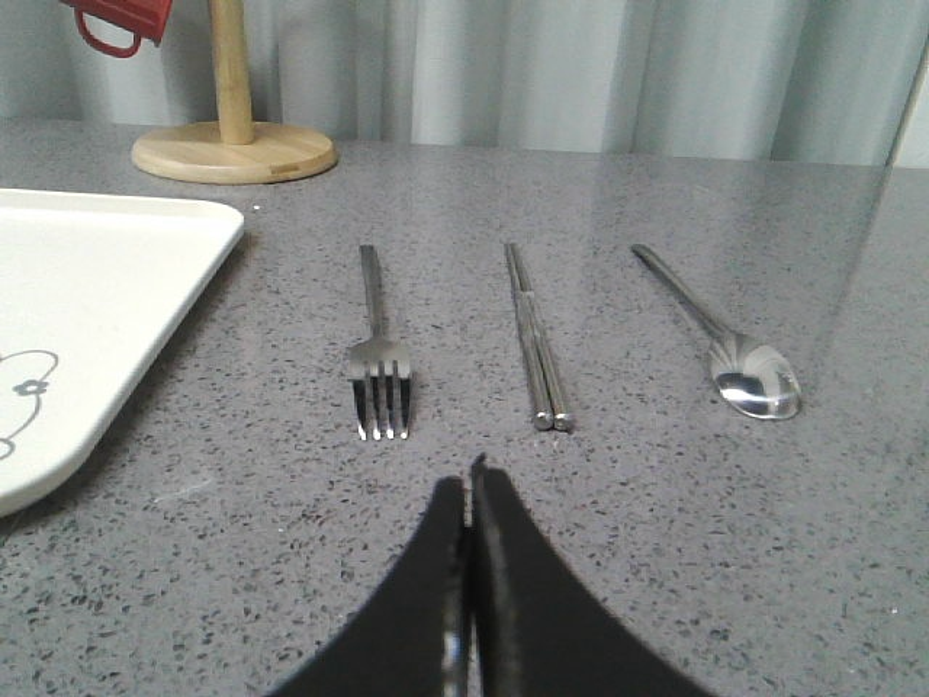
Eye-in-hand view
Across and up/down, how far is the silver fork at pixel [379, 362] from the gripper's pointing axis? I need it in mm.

left by 37 millimeters, then down by 42 millimeters

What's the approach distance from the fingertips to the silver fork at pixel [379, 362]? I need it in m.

0.168 meters

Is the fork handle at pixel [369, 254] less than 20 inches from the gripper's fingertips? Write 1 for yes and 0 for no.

1

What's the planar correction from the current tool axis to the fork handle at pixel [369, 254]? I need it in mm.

left by 56 millimeters, then down by 29 millimeters

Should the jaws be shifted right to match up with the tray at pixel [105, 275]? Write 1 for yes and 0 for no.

0

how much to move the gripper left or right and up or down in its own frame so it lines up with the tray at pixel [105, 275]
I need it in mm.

left by 179 millimeters, then down by 27 millimeters

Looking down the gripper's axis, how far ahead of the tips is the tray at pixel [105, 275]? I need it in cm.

24.2 centimeters

